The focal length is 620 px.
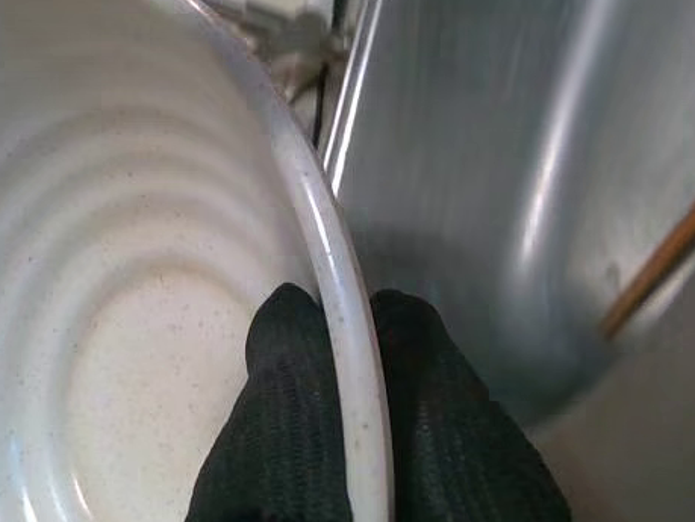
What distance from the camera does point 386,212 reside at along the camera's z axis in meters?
0.450

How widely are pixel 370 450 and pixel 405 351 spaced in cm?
1.5

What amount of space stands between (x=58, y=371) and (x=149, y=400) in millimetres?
31

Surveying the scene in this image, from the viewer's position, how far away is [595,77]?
46.3 cm

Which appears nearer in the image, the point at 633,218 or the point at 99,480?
the point at 99,480

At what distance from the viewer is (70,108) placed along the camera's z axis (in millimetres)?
127

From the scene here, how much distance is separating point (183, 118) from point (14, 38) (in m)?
0.036

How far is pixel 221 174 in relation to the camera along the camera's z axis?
11.7 cm

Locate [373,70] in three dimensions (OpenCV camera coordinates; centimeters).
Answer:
(1.9, -14.1, 45.8)

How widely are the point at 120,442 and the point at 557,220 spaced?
373 mm

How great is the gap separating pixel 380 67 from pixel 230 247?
36.6cm

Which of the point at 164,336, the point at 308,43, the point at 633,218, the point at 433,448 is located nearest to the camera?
the point at 433,448

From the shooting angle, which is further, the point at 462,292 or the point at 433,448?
the point at 462,292

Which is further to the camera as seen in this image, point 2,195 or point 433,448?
point 2,195

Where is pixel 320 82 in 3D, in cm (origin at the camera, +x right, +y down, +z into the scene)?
(-2.3, -15.2, 52.3)

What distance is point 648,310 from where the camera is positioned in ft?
1.213

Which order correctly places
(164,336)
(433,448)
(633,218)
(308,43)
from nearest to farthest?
(433,448)
(164,336)
(633,218)
(308,43)

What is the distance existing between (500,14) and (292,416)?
1.553 feet

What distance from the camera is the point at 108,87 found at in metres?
0.119

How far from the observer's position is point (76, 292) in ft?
0.496

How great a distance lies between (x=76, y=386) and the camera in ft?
0.502

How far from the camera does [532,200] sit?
46.2cm

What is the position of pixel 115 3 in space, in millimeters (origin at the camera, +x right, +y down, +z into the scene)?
(-36, -40, 94)
